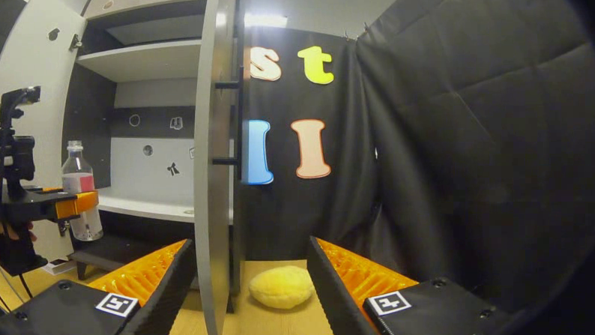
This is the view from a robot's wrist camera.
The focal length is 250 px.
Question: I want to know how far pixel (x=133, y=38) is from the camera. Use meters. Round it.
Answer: Maybe 0.59m.

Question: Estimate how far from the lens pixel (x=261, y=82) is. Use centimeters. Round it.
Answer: 110cm from the camera.

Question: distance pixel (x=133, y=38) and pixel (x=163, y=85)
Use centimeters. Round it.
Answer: Close to 25cm.

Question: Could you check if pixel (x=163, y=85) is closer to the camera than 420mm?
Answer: No

